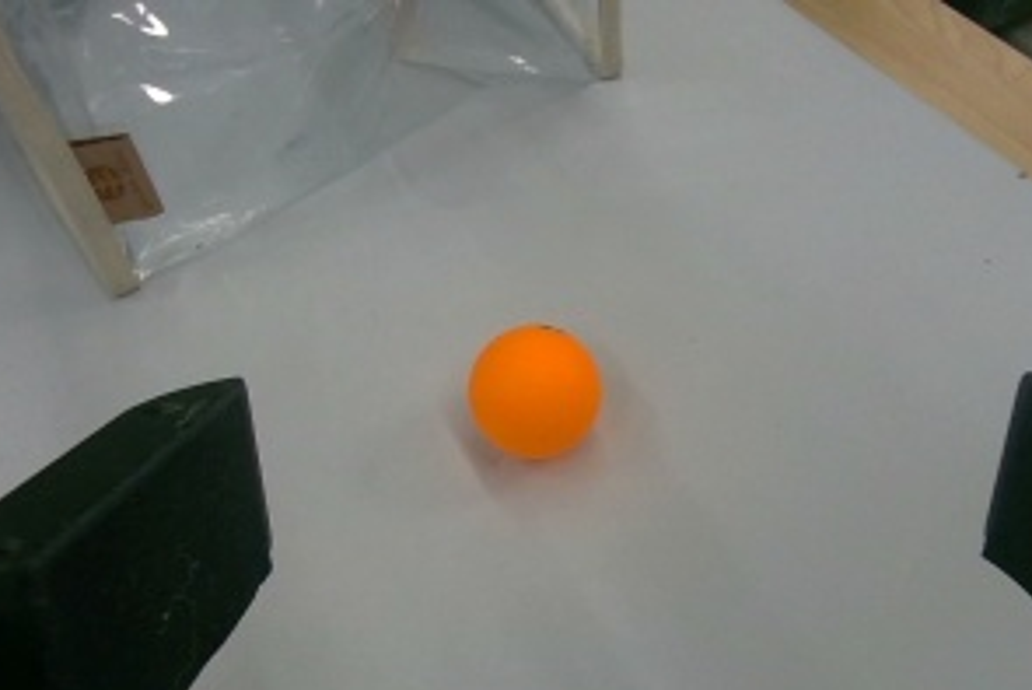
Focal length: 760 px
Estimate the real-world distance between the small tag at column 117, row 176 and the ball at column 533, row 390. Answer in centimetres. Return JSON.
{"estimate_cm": 15.7}
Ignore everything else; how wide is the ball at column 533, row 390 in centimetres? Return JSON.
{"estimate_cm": 4.0}
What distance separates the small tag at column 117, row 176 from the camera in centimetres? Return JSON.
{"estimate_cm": 24.5}
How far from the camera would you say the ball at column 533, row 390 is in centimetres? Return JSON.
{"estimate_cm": 21.5}
